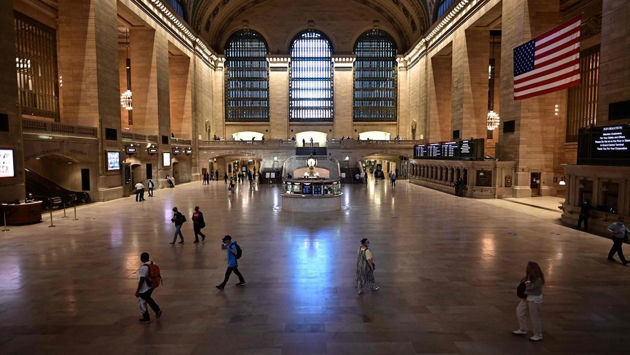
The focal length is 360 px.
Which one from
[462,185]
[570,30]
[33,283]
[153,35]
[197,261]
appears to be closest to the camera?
[33,283]

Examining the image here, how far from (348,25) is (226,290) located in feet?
155

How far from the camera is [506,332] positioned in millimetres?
5629

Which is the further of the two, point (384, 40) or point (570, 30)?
point (384, 40)

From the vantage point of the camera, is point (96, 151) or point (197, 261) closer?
point (197, 261)

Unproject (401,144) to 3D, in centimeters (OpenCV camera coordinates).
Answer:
(977, -368, 4022)

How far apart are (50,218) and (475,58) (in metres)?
30.5

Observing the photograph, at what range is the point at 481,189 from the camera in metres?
22.7

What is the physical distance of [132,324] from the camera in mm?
5949

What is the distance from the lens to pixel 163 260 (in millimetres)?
9523

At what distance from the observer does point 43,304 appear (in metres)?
6.71

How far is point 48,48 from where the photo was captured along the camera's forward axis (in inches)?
920

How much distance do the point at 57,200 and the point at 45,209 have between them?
2.14 ft

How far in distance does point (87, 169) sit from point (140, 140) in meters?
6.23

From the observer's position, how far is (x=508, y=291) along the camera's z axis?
7.30 metres

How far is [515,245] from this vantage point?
35.6ft

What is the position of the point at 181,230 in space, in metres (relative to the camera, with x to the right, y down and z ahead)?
(-5.04, 1.99, 13.47)

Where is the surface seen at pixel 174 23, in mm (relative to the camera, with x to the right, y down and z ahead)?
(-12816, -13985, 32312)

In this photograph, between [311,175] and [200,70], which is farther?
[200,70]

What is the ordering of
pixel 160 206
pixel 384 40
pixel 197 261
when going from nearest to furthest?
pixel 197 261, pixel 160 206, pixel 384 40

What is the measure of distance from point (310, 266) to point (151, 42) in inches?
1069

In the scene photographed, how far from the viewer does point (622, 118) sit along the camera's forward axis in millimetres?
13906

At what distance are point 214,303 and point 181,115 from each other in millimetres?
34085
